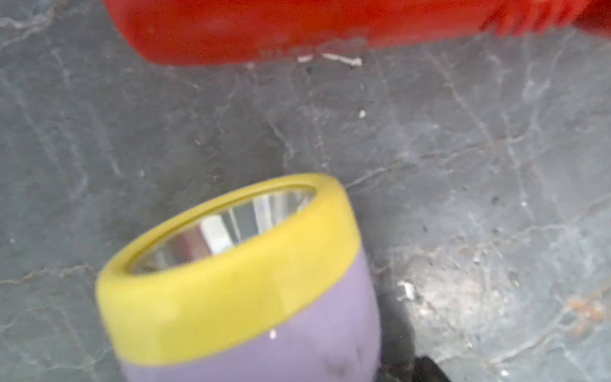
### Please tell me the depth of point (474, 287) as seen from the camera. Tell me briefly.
The distance from the camera to point (474, 287) is 10.0 cm.

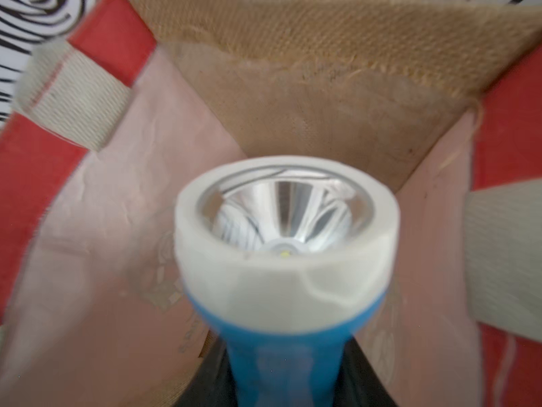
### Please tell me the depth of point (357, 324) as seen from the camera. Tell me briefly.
The distance from the camera to point (357, 324) is 6.7 cm.

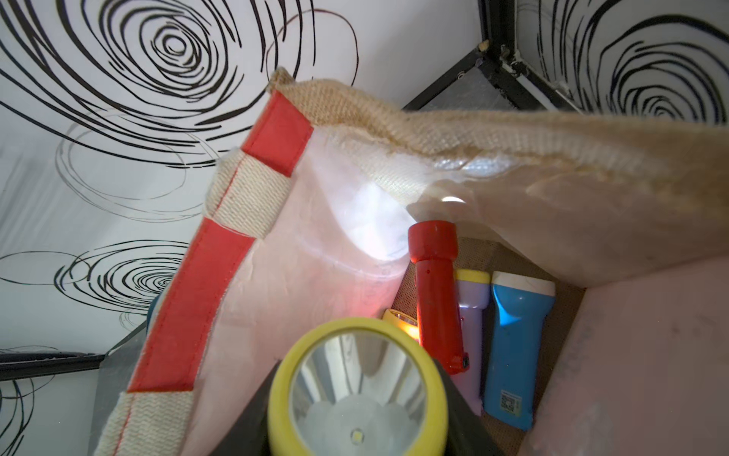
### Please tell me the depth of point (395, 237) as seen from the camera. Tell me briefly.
The distance from the camera to point (395, 237) is 26.7 cm.

